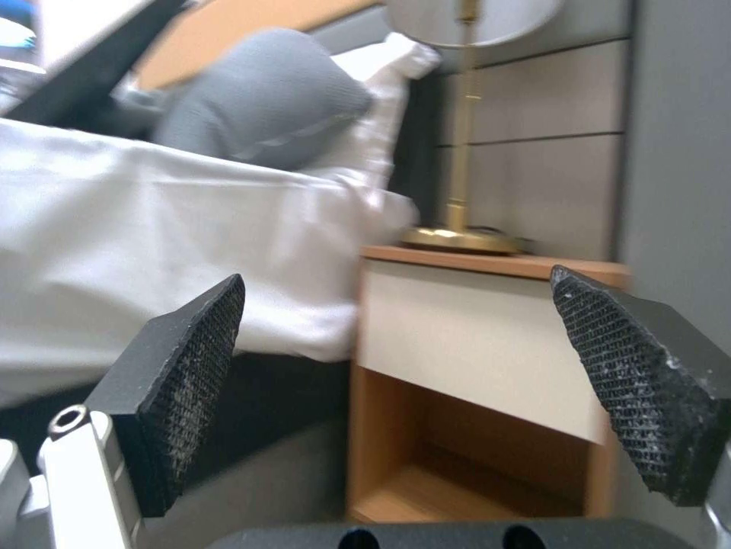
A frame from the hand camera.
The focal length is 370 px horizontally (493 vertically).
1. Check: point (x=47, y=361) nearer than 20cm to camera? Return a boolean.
false
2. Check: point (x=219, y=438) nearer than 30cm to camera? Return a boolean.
false
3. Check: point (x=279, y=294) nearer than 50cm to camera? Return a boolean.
false
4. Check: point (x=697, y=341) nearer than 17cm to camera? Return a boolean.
true
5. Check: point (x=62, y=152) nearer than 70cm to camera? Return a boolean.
true
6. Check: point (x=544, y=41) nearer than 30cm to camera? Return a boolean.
false
